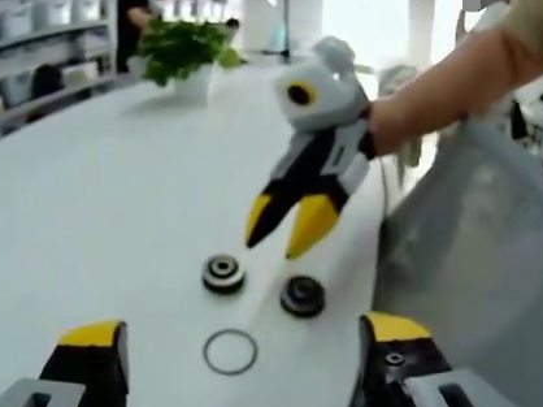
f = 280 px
**Question:** The small metal wheel @ (224, 277) wider than 6 centimeters? Write 1 for yes and 0 for no.
**Answer:** 0

**Question:** Moving the green plant @ (174, 48) toward the small metal wheel @ (224, 277): up or down, as seen in the picture?
**Answer:** down

**Question:** If the robot picked up the green plant @ (174, 48) and carried it to the small metal wheel @ (224, 277), would that object end up farther from the camera or closer to it than where it started?
**Answer:** closer

